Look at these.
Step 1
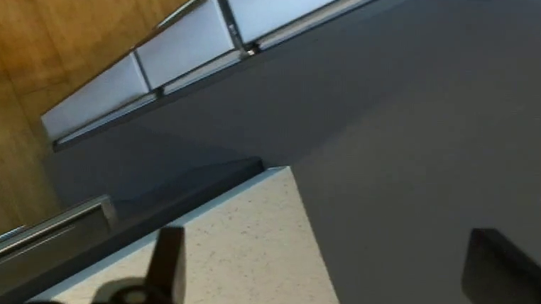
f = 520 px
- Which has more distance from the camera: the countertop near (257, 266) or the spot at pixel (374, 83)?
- That's the countertop near (257, 266).
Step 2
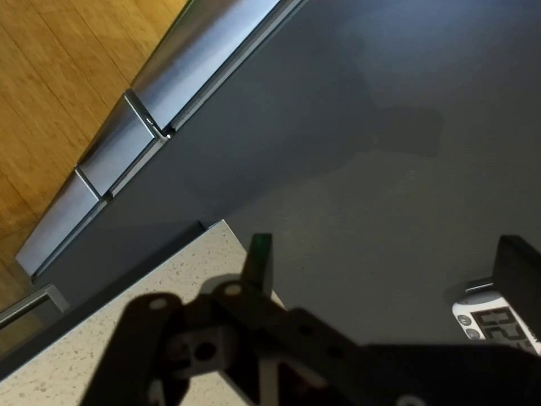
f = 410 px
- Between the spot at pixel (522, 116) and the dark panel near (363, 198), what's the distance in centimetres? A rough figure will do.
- ~15 centimetres
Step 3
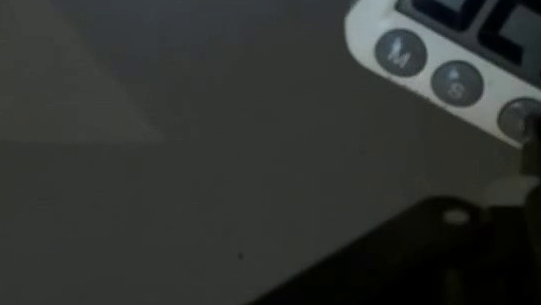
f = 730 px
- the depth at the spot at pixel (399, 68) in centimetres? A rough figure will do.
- It's roughly 17 centimetres from the lens.
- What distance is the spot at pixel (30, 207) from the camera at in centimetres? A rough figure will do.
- 25 centimetres, roughly.
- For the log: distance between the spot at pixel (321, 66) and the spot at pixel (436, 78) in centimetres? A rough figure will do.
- About 4 centimetres.
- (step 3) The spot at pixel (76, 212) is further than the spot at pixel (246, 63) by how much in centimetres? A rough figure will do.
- My estimate is 4 centimetres.
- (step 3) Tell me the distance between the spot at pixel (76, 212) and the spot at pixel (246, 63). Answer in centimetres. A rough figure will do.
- Best guess: 7 centimetres.
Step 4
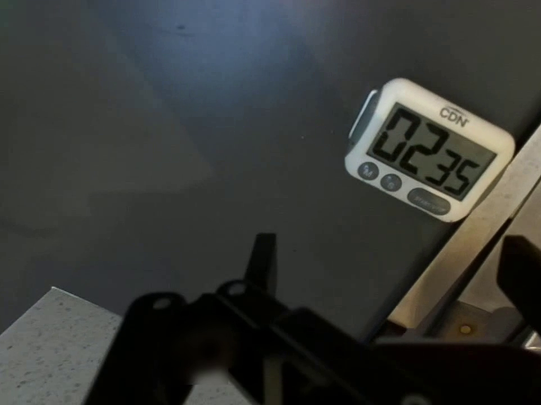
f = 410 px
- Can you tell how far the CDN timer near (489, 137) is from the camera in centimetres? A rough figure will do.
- The CDN timer near (489, 137) sits about 21 centimetres away.
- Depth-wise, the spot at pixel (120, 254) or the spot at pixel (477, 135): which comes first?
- The spot at pixel (477, 135) is closest.
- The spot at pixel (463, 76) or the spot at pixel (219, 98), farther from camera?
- The farther one is the spot at pixel (219, 98).
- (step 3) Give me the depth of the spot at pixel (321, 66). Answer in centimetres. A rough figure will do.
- Maybe 20 centimetres.
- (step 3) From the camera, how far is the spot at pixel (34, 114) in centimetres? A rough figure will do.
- Approximately 23 centimetres.
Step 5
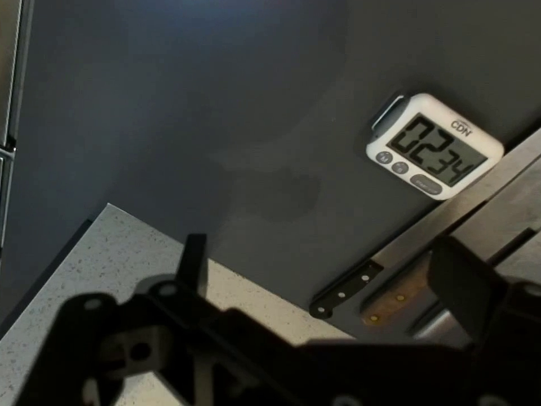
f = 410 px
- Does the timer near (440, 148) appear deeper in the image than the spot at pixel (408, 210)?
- No.
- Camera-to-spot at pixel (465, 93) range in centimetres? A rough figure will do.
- That's 31 centimetres.
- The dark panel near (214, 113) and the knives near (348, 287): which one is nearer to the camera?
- That would be the dark panel.
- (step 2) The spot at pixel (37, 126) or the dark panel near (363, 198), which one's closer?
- I'd say the dark panel near (363, 198).
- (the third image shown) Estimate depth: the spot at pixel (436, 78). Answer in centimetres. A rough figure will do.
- 16 centimetres or so.
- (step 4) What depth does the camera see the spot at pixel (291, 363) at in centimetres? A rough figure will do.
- 9 centimetres.
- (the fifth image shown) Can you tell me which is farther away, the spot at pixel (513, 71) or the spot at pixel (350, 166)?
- Probably the spot at pixel (350, 166).
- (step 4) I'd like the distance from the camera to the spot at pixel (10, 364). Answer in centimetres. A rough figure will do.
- I'd estimate 31 centimetres.
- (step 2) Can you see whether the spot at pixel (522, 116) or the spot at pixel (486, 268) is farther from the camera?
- The spot at pixel (486, 268) is the farther one.
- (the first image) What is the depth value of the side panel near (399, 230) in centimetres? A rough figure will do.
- Approximately 49 centimetres.
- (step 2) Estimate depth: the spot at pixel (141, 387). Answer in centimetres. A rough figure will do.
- It's about 8 centimetres away.
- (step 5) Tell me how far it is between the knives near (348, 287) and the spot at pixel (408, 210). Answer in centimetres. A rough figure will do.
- Around 11 centimetres, point to point.
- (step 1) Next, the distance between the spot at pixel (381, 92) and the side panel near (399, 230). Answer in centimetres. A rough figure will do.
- 13 centimetres
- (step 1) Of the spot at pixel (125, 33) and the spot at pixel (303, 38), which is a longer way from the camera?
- My answer is the spot at pixel (125, 33).
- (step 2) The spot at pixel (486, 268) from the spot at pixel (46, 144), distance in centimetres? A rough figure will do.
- About 136 centimetres.
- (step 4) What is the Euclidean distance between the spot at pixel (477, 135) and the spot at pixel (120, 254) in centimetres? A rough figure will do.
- approx 28 centimetres
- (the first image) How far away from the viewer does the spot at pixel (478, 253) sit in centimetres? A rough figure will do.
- It's roughly 16 centimetres from the lens.
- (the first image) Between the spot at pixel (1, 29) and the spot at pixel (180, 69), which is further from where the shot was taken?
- The spot at pixel (1, 29) is the more distant one.
